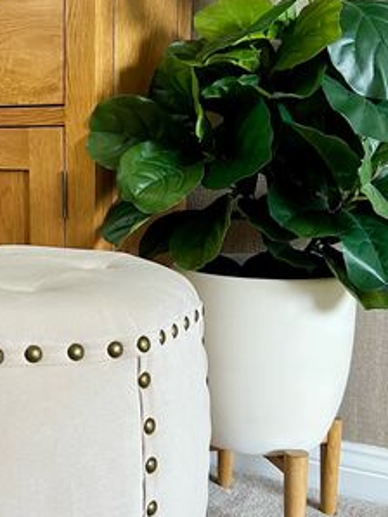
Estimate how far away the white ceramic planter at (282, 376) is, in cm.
121.0
